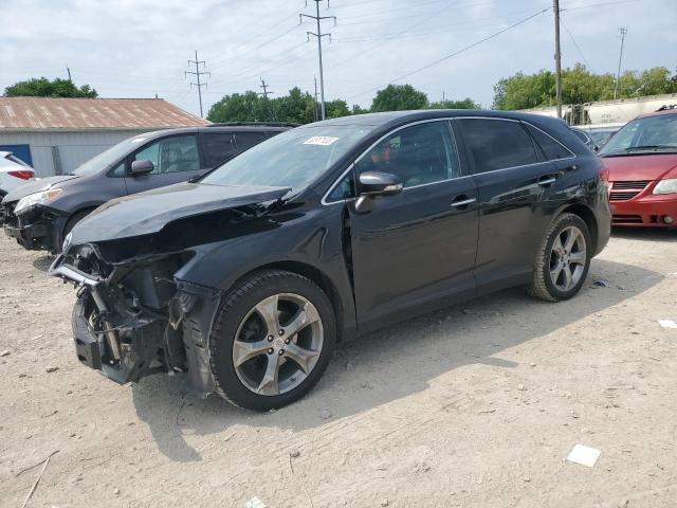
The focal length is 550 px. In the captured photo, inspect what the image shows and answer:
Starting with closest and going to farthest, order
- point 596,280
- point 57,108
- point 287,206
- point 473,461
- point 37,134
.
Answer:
point 473,461 → point 287,206 → point 596,280 → point 37,134 → point 57,108

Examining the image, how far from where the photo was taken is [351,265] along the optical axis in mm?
3533

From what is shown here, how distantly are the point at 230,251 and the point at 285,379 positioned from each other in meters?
0.87

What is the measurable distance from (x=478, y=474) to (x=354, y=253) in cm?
151

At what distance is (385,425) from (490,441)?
0.56 m

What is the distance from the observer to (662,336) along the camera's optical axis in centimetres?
414

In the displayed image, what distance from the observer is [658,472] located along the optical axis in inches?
100.0

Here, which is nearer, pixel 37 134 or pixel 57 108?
pixel 37 134

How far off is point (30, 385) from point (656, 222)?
24.7ft

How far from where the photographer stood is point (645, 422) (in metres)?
2.96

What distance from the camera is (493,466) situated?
8.71 feet

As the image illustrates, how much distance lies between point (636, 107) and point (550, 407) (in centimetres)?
3266

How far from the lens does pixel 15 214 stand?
7164 millimetres

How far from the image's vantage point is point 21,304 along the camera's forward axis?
18.5 ft

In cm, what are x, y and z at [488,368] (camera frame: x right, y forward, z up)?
(101, 370, -77)

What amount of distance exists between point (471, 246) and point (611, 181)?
4683mm

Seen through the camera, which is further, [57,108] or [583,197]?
[57,108]

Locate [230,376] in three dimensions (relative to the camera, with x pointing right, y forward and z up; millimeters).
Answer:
(-598, 3031, -674)

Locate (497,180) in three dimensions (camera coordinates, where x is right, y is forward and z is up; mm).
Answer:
(1264, 4363, 584)

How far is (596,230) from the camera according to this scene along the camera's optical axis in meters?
5.19

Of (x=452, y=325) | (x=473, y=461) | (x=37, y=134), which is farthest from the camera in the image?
(x=37, y=134)

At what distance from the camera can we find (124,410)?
3.38 metres
